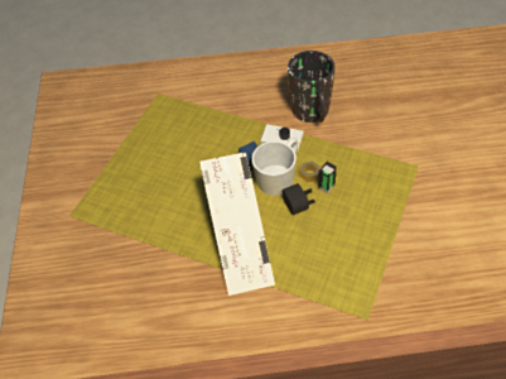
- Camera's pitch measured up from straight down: 37 degrees
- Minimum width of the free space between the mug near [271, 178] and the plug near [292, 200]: 7 mm
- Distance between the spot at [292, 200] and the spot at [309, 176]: 74 mm
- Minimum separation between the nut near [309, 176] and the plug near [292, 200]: 22 mm
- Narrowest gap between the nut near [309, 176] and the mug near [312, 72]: 82 mm
